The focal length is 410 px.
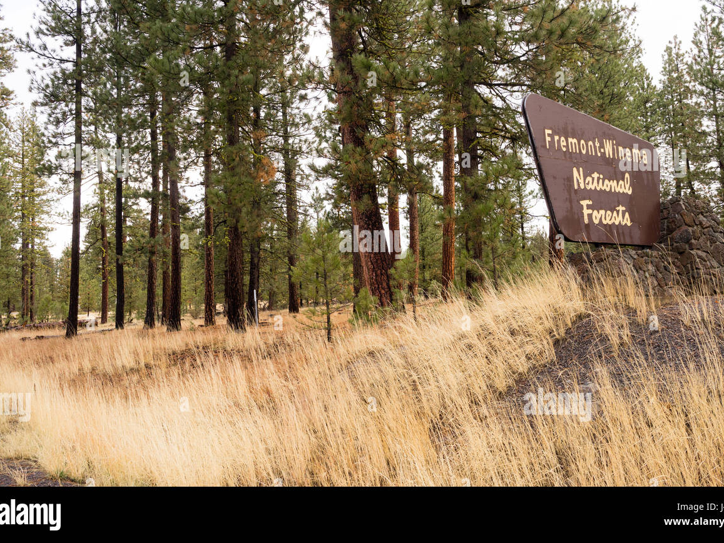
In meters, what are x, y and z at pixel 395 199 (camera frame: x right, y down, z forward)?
(1.08, -2.31, 13.32)

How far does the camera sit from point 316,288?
764 cm

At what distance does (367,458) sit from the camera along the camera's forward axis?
3.18 m

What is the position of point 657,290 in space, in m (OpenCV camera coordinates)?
(4.00, 0.26, 5.49)

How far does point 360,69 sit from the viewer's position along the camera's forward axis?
7.58 metres

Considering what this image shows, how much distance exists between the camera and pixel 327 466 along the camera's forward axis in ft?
11.0

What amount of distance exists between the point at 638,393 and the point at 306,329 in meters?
8.43

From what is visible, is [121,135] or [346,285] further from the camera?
[121,135]

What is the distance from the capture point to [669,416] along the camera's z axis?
2870 mm

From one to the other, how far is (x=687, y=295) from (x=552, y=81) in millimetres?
5815

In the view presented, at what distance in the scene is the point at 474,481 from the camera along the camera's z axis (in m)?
2.78

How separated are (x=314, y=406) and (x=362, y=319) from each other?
140 inches

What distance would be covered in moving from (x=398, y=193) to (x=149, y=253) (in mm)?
14111

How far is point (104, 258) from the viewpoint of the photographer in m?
26.7

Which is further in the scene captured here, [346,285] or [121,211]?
[121,211]

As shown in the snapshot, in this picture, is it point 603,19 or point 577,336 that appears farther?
point 603,19

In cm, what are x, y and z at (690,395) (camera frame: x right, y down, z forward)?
(243, 91, 299)

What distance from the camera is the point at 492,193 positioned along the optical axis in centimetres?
896

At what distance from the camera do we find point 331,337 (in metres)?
8.25

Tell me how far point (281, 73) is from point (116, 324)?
14138 millimetres

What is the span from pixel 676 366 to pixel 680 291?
2686mm

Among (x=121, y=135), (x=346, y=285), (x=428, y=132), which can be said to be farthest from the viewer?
(x=121, y=135)
